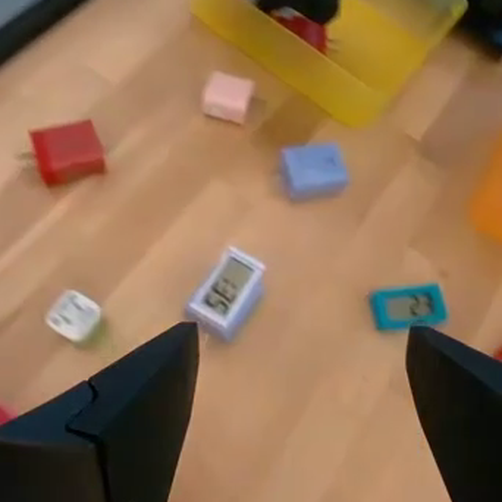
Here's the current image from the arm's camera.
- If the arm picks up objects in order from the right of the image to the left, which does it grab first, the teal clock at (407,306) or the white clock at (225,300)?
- The teal clock.
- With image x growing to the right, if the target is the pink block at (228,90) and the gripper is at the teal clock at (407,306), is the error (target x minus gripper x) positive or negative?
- Negative.
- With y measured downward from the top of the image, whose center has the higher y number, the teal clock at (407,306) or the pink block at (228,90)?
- The teal clock.
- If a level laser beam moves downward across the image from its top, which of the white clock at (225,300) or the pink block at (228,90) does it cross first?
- The pink block.
